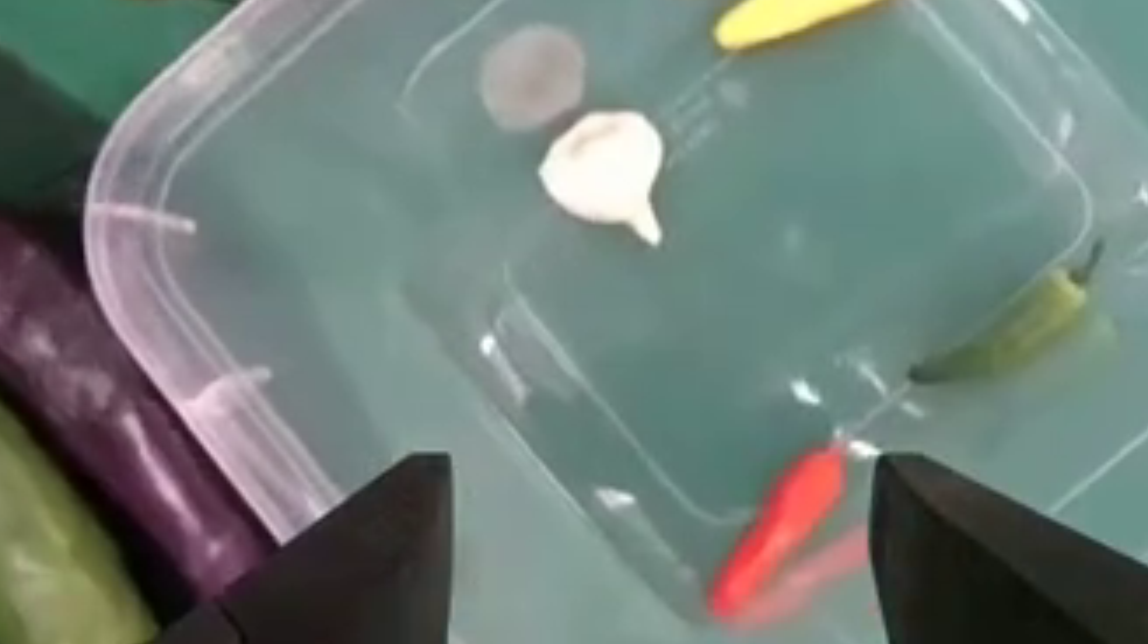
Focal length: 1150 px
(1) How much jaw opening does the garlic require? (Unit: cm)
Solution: About 3.4 cm.
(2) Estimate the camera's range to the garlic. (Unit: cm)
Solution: About 33.3 cm.
